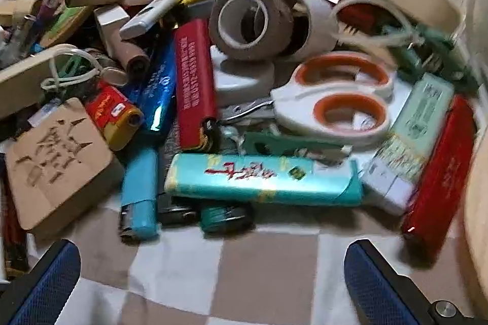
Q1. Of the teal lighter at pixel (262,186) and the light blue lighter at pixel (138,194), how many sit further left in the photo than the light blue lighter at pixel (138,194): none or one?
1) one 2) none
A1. 2) none

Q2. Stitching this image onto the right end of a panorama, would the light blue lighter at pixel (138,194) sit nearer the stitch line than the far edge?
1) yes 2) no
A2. 1) yes

